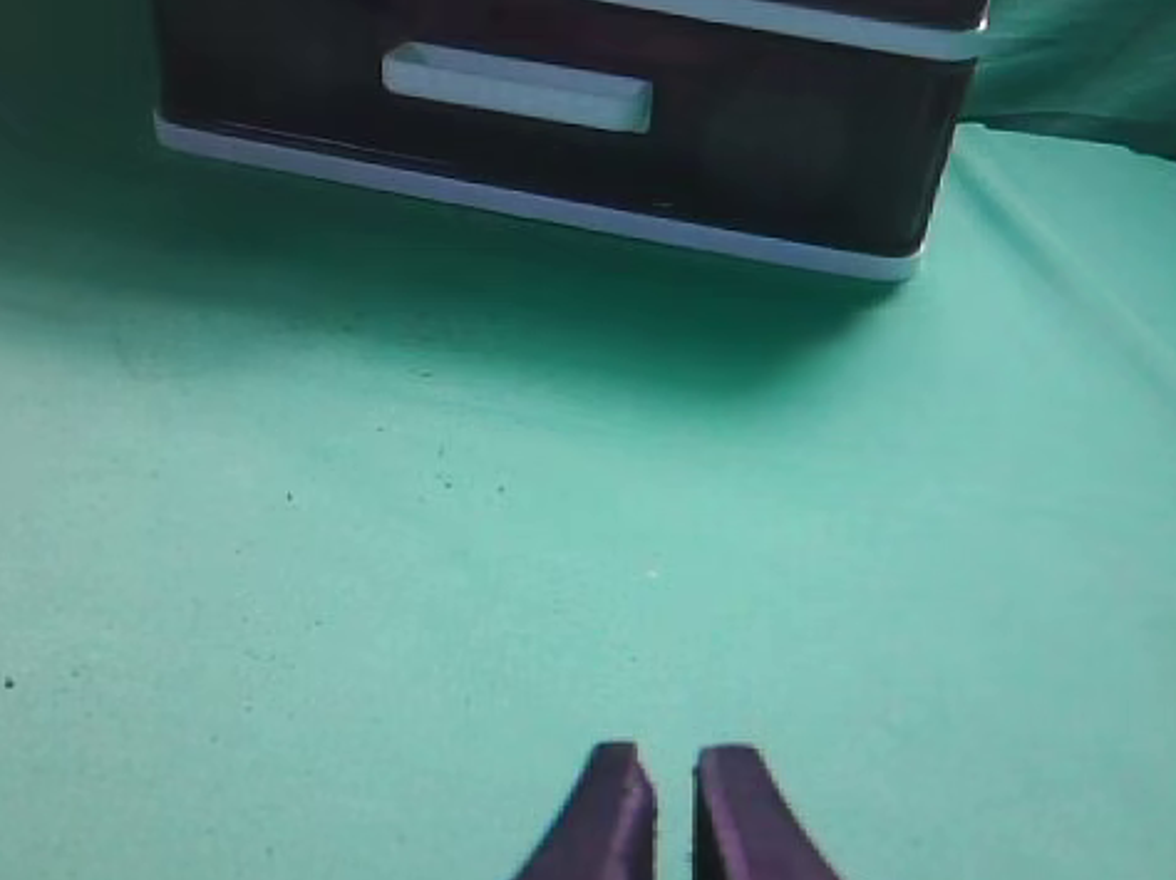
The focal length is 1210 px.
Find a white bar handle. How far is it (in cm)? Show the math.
Location: (415, 70)
Opposite edges: (382, 64), (649, 109)
Span in the image = √((649 − 382)² + (109 − 64)²) = 271 px
Real span ≈ 9.9 cm
Depth = focal length × real span ÷ span in the image = 1210 × 9.9 ÷ 271 = 44.2 cm
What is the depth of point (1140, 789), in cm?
30.1
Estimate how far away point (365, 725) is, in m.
0.286
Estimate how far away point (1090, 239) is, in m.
0.551
